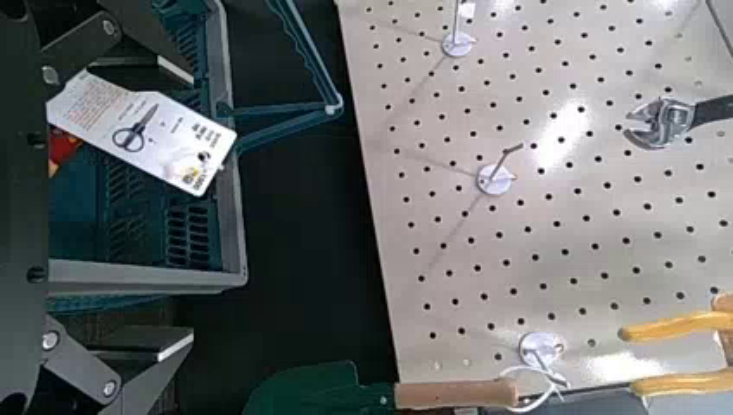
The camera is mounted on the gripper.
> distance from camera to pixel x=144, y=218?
358 mm
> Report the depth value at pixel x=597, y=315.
353 mm
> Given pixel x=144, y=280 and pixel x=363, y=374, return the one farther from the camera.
pixel x=363, y=374
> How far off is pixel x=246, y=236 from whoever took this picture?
454 mm
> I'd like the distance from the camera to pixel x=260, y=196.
464 mm
